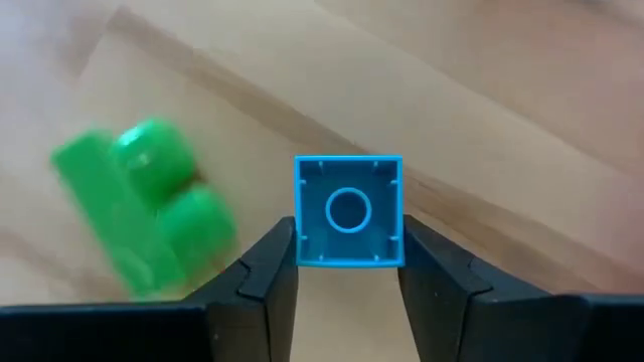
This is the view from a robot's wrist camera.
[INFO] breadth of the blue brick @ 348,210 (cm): 3.0
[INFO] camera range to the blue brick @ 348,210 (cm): 9.7
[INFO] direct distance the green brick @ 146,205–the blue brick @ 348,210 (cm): 7.3
